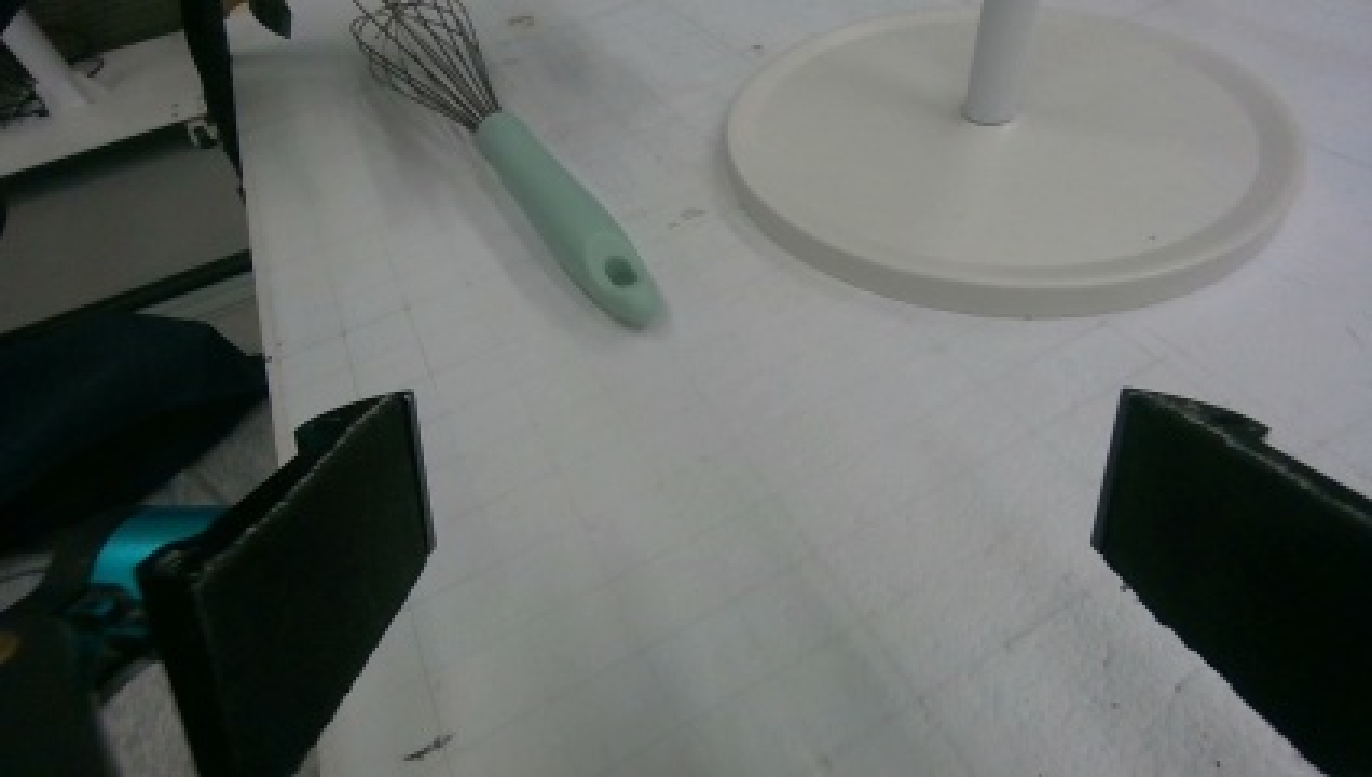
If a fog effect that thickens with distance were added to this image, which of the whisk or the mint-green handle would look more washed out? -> the whisk
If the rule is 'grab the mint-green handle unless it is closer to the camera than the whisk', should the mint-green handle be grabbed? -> no
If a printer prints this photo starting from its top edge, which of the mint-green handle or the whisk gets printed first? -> the whisk
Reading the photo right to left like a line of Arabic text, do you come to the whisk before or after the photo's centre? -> after
